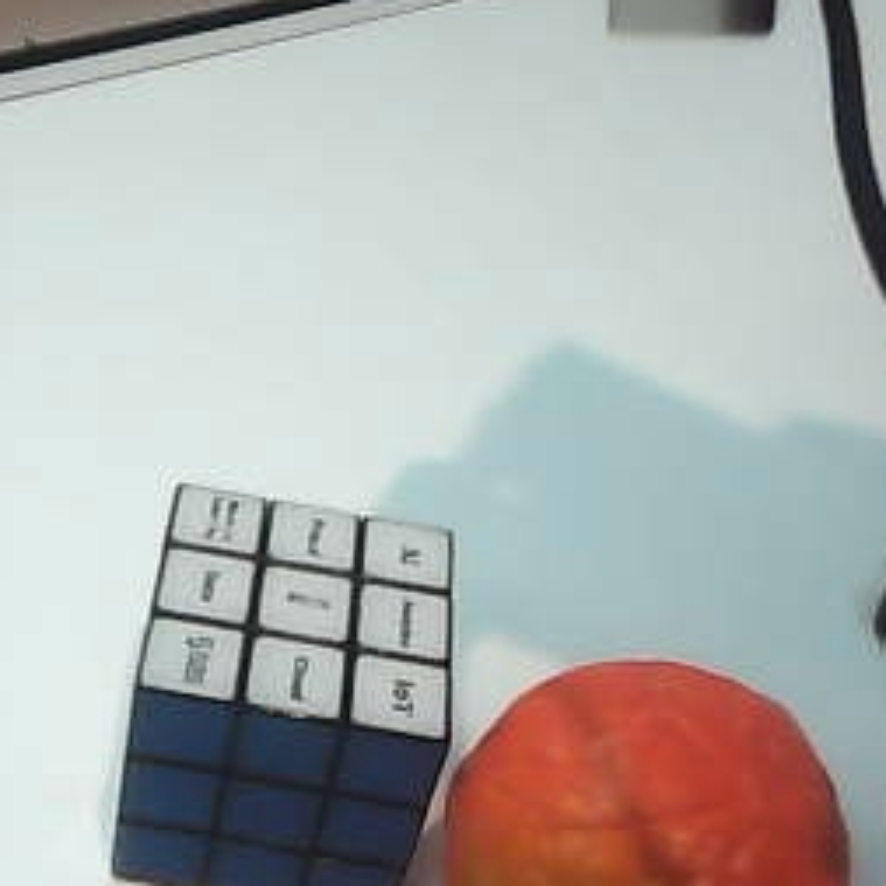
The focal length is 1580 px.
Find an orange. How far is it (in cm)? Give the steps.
Position in the image: (642, 821)
Endpoints: (446, 873), (845, 873)
Size in pixels = 845 - 446 = 399 px
True size ≈ 6.6 cm
Distance from the camera = focal length · true size / size in pixels = 1580 · 6.6 / 399 = 26.1 cm
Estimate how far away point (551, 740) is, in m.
0.27
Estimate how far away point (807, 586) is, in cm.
40.9
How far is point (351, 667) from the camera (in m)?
0.29
